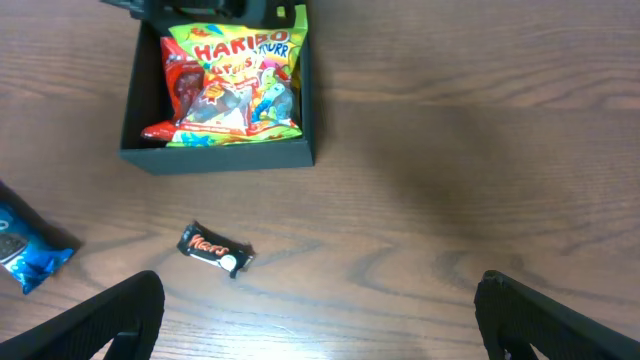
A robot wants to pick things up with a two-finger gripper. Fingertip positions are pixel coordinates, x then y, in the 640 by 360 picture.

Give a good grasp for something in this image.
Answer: [[202, 270], [221, 235]]

